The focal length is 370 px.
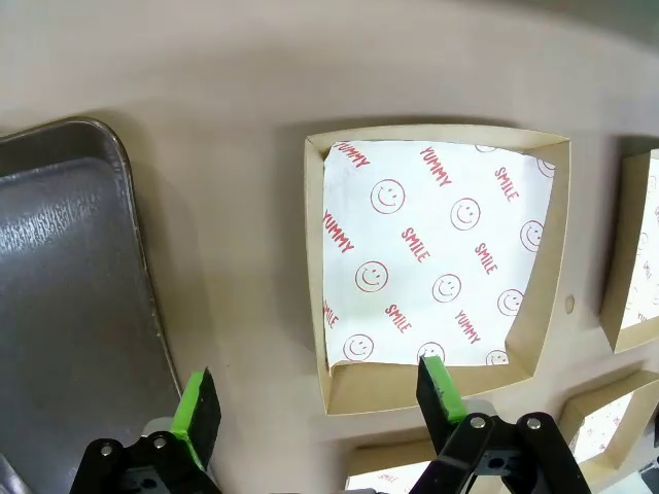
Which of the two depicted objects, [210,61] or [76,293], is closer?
[210,61]

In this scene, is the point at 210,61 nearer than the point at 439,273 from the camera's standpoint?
Yes

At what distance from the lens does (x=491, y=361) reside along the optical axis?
22.9 centimetres

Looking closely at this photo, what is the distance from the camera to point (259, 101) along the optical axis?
16.9 centimetres

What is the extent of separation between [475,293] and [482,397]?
0.293 ft

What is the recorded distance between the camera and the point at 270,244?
0.635 feet

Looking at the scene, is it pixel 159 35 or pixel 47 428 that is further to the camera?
pixel 47 428

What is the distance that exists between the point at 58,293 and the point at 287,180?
6.12 inches

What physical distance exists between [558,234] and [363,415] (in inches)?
6.70

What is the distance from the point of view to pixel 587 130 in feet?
0.61

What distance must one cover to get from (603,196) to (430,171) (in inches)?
5.36

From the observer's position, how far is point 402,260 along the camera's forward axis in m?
0.20

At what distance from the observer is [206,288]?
0.651ft

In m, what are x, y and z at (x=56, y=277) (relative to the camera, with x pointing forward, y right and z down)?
(0.182, -0.159, 0.014)

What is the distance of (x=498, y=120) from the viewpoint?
7.16 inches

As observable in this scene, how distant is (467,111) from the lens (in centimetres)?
17.9

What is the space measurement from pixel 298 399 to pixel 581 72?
280 mm

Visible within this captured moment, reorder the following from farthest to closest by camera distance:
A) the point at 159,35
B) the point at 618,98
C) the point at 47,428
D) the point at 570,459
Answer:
the point at 47,428, the point at 618,98, the point at 159,35, the point at 570,459

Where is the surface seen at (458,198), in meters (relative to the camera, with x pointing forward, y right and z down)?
(0.194, 0.074, -0.031)

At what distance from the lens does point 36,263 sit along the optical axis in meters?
0.18

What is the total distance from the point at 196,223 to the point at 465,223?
0.483 feet

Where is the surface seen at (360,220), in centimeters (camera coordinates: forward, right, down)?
(19.4, 2.0, -1.8)

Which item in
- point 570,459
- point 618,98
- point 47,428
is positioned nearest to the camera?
point 570,459
